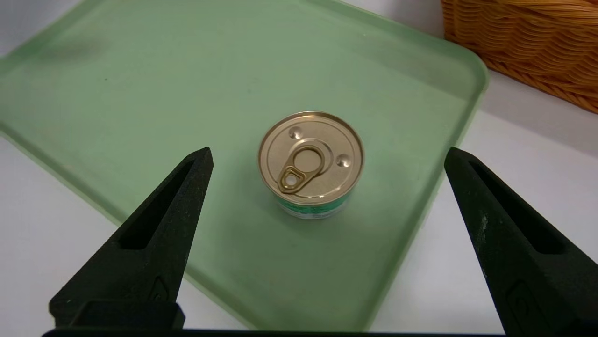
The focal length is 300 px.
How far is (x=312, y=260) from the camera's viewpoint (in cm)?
19.5

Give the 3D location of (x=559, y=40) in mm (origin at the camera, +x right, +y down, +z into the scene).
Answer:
(168, -84, 195)

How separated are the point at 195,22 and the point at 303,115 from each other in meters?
0.183

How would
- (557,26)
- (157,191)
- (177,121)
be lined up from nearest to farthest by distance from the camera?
(157,191) < (557,26) < (177,121)

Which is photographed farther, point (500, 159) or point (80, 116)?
point (80, 116)

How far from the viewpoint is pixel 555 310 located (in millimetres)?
63

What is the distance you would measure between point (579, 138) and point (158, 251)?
0.293 metres

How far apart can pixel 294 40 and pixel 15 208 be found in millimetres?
260

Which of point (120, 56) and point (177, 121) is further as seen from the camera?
point (120, 56)

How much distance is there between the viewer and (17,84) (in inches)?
10.83

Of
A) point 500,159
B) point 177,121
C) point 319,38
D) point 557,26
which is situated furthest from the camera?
point 319,38

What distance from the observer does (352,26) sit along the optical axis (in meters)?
0.286

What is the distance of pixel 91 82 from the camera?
272 mm

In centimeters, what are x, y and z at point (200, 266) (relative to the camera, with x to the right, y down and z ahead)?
(-6.6, 6.2, 19.7)

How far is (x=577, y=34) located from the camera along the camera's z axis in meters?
0.183

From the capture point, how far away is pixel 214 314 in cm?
18.5

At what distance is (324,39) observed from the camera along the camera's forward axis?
0.281 meters

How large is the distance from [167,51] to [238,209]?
6.95 inches

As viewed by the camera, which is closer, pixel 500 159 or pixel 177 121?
pixel 500 159

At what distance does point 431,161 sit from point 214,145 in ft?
0.540

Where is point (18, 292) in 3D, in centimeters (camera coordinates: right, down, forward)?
(-18.5, 8.0, 19.7)

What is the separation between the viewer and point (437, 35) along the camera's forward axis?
11.00 inches

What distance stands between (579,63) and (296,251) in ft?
0.748
